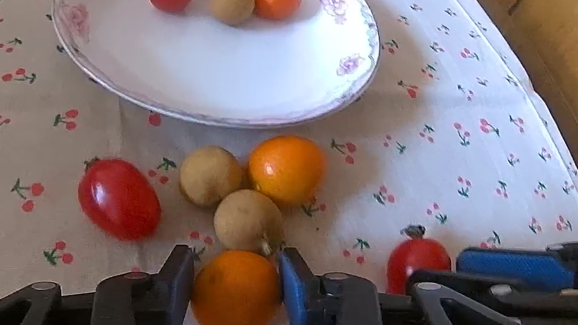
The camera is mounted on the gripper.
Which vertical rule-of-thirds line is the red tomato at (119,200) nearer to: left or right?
Left
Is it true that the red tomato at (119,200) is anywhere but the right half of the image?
Yes
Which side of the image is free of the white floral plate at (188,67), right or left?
Right
